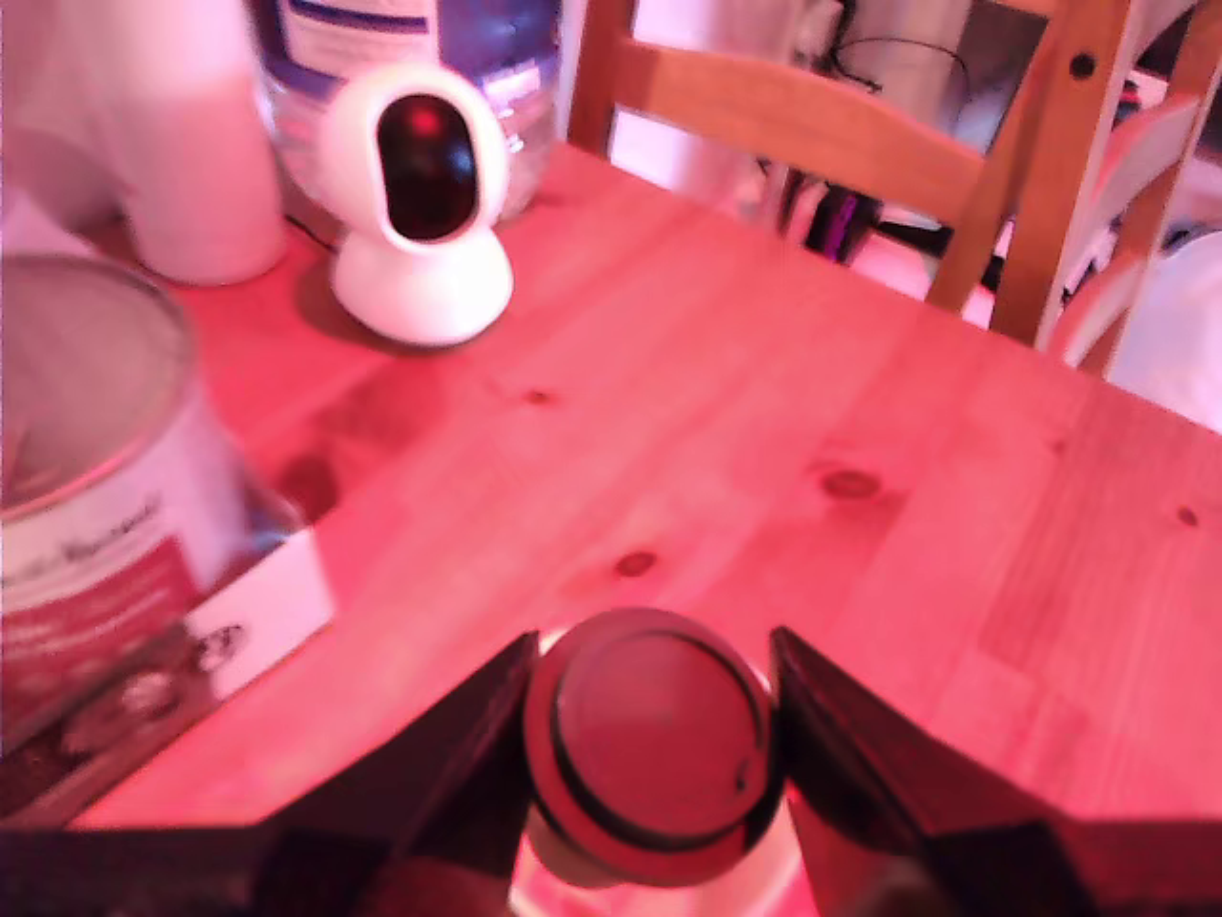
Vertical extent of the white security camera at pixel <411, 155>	11 cm
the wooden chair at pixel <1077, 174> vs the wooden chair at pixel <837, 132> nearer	the wooden chair at pixel <1077, 174>
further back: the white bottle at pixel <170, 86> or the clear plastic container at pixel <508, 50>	the clear plastic container
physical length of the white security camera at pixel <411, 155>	12 cm
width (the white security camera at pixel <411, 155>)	7 cm
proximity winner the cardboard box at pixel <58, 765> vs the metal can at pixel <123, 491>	the metal can
